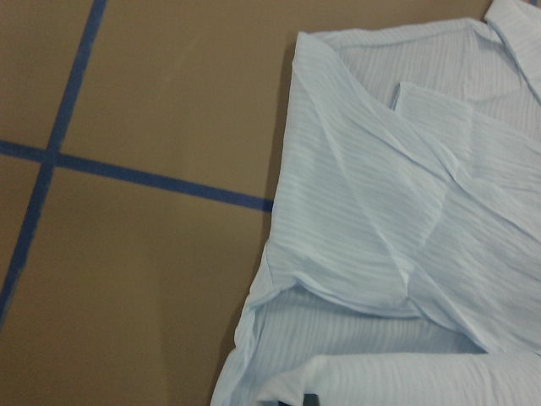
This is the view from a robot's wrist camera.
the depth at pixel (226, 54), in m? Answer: That's 0.325 metres.
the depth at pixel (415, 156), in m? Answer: That's 0.334 metres.
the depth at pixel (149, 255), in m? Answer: That's 0.280 metres.
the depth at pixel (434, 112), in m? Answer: That's 0.348 metres.
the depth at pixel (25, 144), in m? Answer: That's 0.279 metres.
